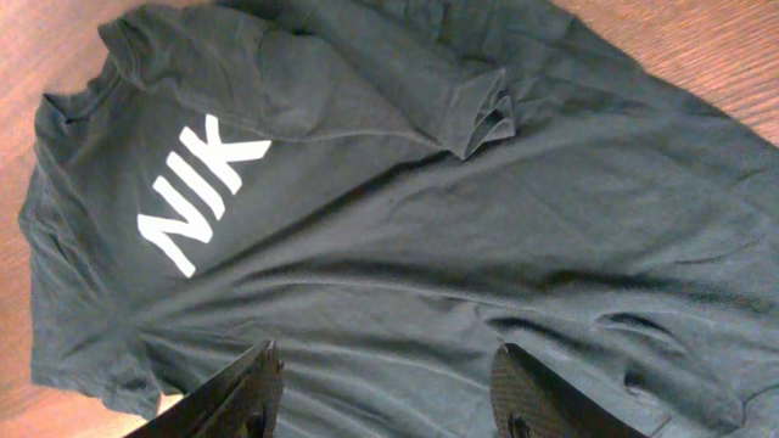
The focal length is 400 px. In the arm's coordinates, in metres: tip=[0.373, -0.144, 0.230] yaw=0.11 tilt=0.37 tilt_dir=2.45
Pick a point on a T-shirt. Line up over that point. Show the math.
T-shirt: pixel (396, 184)
Where the gripper would land: (462, 214)
Error right in the image ≈ -0.054 m
Error up in the image ≈ 0.023 m
Image right, in the arm's axes = (cos(yaw), sin(yaw)) = (cos(0.11), sin(0.11)) = (0.994, 0.110)
Image up, in the arm's axes = (-sin(yaw), cos(yaw)) = (-0.110, 0.994)
Move = error right * image right + error up * image up = -0.054 * (0.994, 0.110) + 0.023 * (-0.110, 0.994) = (-0.056, 0.017) m
New position = tip + move = (0.373, -0.144) + (-0.056, 0.017) = (0.317, -0.127) m
Distance to move = sqrt((-0.056)^2 + 0.017^2) = 0.059 m
Lined up already (within 0.02 m)? 0.059 >= 0.02, so no
